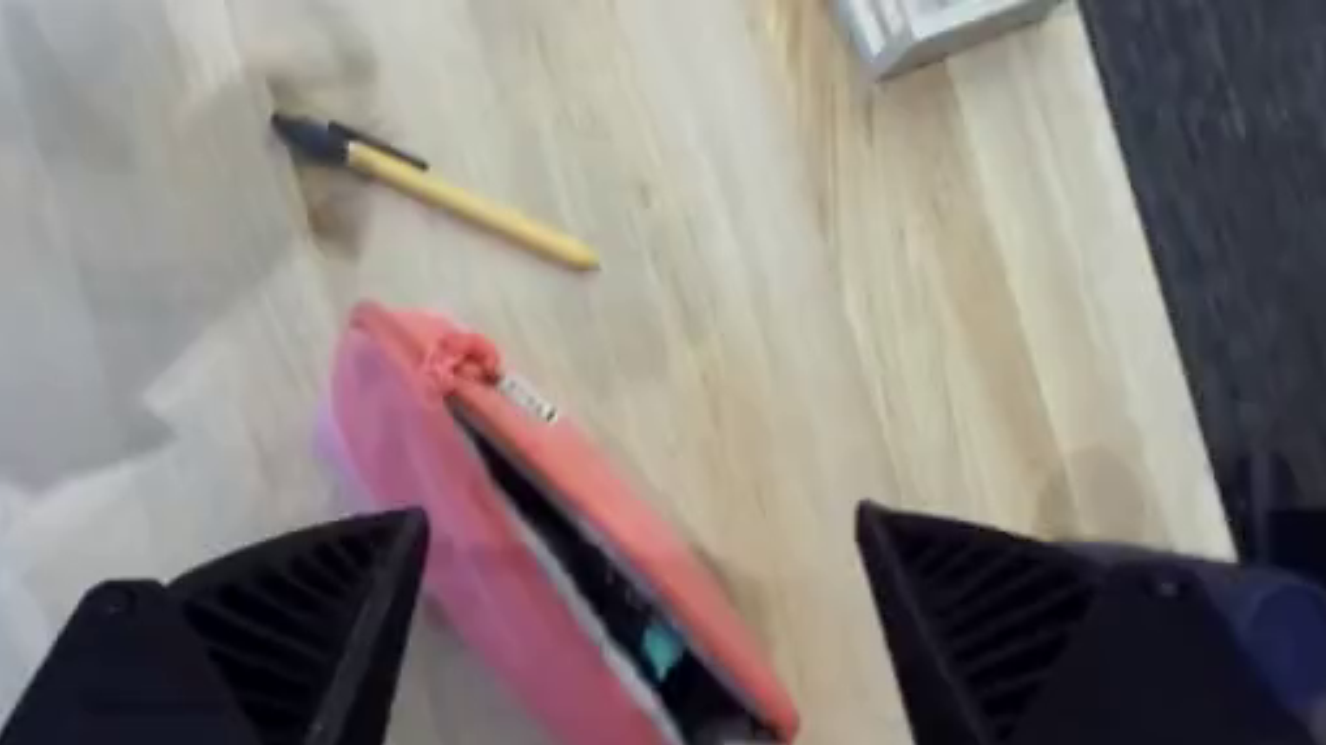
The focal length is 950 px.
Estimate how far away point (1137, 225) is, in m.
0.498
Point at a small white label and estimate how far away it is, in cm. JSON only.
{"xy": [519, 392], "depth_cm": 34.8}
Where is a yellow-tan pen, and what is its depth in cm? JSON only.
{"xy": [326, 141], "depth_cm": 39.6}
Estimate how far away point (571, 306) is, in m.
0.424
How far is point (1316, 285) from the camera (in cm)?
157.8
